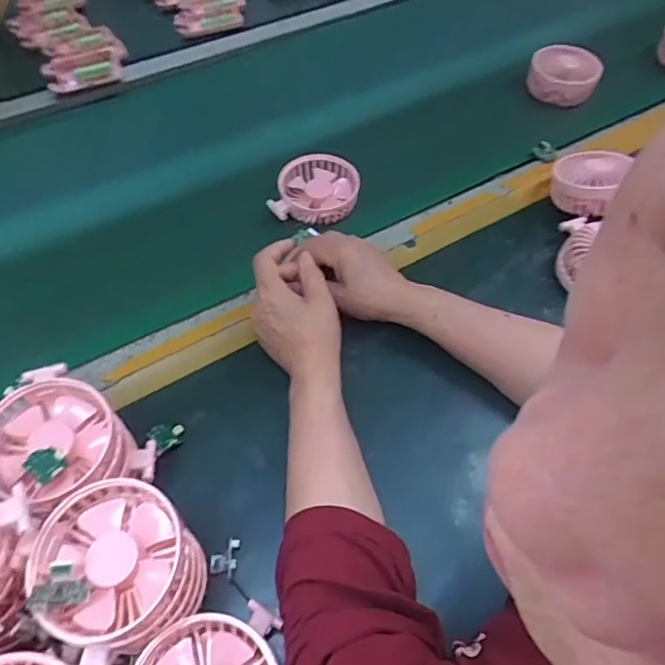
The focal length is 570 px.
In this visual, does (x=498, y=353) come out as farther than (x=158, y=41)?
No

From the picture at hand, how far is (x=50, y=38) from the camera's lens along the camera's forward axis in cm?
80.5

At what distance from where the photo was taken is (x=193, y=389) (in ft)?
1.709

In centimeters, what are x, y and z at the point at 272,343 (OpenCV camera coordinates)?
(-5.4, 1.0, 51.1)

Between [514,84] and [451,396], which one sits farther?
[514,84]

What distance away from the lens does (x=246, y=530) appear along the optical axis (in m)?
0.467

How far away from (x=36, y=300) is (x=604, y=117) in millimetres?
771

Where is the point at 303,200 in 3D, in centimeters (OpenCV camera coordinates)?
(-3.3, -15.0, 64.4)

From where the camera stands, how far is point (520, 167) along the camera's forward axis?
69.3 centimetres

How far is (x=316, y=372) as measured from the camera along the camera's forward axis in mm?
475

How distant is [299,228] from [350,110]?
0.704 feet

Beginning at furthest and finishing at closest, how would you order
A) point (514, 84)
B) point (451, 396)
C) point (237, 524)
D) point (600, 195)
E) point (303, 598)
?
point (514, 84) → point (600, 195) → point (451, 396) → point (237, 524) → point (303, 598)

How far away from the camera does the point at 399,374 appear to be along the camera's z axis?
53.7cm

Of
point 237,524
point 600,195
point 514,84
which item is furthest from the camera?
point 514,84

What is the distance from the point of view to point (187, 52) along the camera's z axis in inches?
31.93

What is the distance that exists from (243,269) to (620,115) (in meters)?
0.582

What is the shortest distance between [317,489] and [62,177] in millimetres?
554

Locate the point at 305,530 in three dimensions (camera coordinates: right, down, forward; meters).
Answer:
(-0.020, 0.144, 0.411)

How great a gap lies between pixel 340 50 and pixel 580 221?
1.656 feet

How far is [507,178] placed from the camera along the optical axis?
2.222 feet

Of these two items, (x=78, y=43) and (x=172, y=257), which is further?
(x=78, y=43)

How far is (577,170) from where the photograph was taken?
61.0cm

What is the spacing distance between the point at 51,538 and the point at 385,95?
639 millimetres
